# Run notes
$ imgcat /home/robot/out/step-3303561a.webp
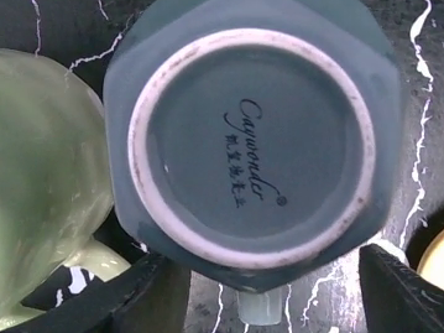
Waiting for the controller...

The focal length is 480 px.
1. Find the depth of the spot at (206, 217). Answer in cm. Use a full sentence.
The camera sees the spot at (206, 217) at a depth of 9.7 cm.
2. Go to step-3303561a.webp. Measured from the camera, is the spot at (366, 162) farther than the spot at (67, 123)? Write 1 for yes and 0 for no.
0
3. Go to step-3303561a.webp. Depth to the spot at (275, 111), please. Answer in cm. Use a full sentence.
The spot at (275, 111) appears at a camera distance of 9.1 cm.
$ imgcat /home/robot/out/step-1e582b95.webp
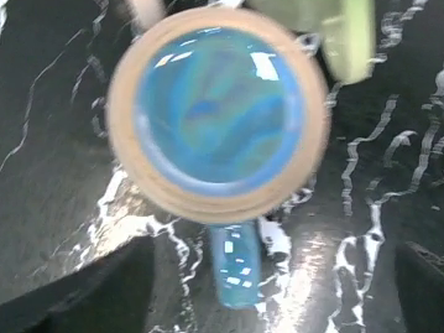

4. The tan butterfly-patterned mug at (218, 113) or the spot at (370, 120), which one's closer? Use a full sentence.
Comparing how far the spot at (370, 120) and the tan butterfly-patterned mug at (218, 113) are from the camera, the nearer is the tan butterfly-patterned mug at (218, 113).
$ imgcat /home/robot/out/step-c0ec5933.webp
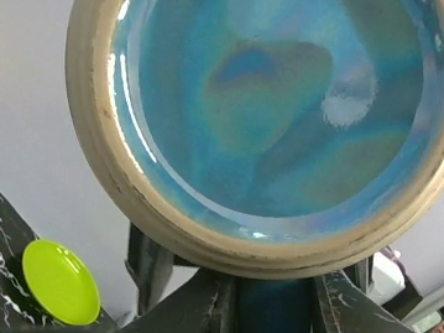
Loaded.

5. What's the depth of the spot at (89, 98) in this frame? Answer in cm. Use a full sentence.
The spot at (89, 98) sits 9.2 cm from the camera.
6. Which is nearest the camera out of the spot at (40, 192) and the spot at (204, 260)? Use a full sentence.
The spot at (40, 192) and the spot at (204, 260) differ in depth, and the closer of them is the spot at (204, 260).
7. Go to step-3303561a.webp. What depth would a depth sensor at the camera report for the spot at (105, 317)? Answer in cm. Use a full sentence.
The spot at (105, 317) has a depth from the camera of 8.6 cm.
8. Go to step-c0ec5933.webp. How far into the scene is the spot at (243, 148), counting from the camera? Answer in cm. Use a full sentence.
The spot at (243, 148) lies at roughly 9.5 cm from the camera.
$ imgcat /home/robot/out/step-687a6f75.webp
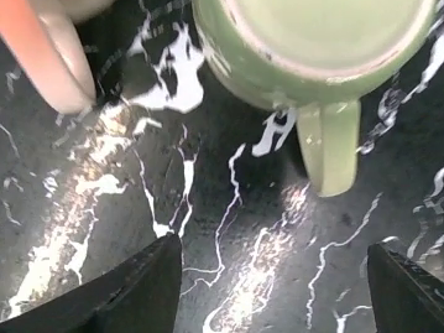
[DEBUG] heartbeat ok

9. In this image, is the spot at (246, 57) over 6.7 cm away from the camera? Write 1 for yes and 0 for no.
1
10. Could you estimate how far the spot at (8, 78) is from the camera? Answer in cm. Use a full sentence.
In camera coordinates, the spot at (8, 78) has a depth of 23.6 cm.
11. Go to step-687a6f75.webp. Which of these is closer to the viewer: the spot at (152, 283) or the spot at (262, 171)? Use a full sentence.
Between the spot at (152, 283) and the spot at (262, 171), the one closer to the camera is the spot at (152, 283).
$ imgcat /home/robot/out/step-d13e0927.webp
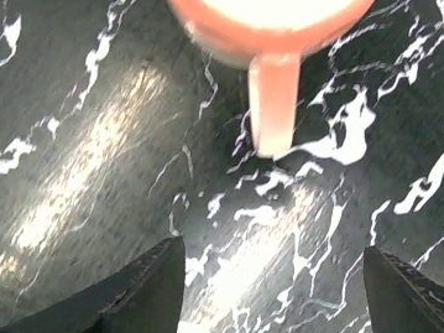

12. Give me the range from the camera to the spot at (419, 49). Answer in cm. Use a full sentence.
In this image, the depth of the spot at (419, 49) is roughly 24.1 cm.
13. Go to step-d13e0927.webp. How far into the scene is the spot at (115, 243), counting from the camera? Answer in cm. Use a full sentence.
Relative to the camera, the spot at (115, 243) sits at a depth of 25.7 cm.
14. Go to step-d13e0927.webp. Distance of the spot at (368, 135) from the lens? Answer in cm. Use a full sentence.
Relative to the camera, the spot at (368, 135) sits at a depth of 24.8 cm.
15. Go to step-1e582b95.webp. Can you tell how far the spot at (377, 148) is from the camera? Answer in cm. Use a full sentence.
The camera sees the spot at (377, 148) at a depth of 29.5 cm.
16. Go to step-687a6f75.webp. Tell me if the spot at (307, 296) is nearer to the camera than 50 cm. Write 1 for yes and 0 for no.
1
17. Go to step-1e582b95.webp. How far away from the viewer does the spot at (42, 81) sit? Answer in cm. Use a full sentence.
The range from the camera to the spot at (42, 81) is 29.9 cm.
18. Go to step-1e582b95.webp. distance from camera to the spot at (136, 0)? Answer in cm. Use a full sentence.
The spot at (136, 0) sits 25.4 cm from the camera.
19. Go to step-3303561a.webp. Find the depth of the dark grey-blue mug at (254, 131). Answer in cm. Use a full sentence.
Relative to the camera, the dark grey-blue mug at (254, 131) sits at a depth of 9.2 cm.
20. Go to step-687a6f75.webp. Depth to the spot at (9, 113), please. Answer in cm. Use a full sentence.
The spot at (9, 113) has a depth from the camera of 23.8 cm.
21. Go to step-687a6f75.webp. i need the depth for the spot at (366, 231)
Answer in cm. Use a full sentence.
The camera sees the spot at (366, 231) at a depth of 24.5 cm.
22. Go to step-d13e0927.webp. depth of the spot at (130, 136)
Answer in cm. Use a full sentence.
The spot at (130, 136) sits 24.9 cm from the camera.
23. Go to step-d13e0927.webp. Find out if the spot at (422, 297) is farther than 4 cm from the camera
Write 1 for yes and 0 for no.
1
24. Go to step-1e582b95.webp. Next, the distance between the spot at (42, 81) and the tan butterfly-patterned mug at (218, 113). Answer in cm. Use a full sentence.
Between the spot at (42, 81) and the tan butterfly-patterned mug at (218, 113), the distance is 15.7 cm.
